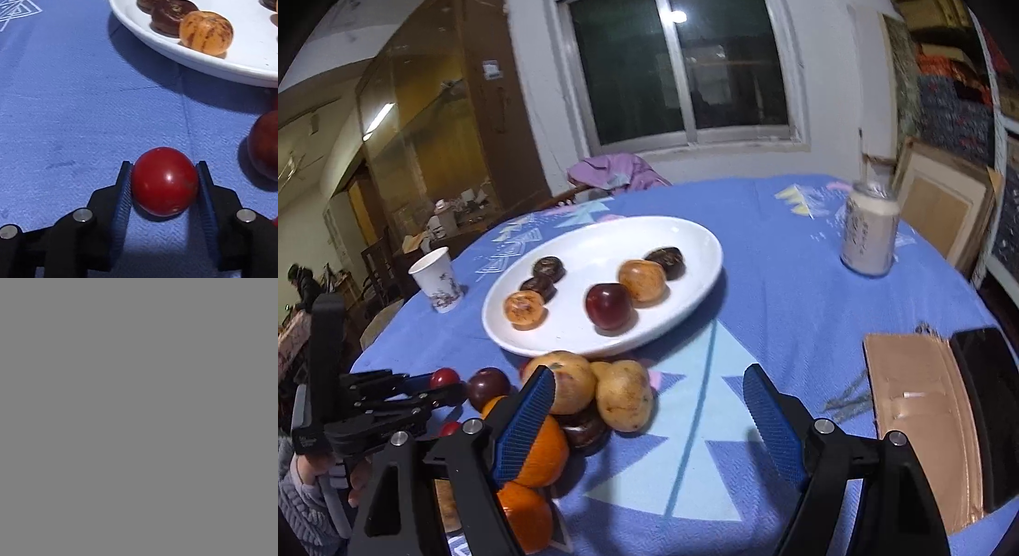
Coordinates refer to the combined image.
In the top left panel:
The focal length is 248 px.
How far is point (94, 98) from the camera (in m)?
0.167
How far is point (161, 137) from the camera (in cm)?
14.8
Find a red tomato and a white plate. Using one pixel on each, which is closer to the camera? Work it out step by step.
Red tomato: pixel (164, 181), depth ≈ 10.0 cm
White plate: pixel (247, 72), depth ≈ 13.5 cm
Compare the depths: 10.0 < 13.5
Closer to the camera: red tomato
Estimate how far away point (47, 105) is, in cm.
16.2
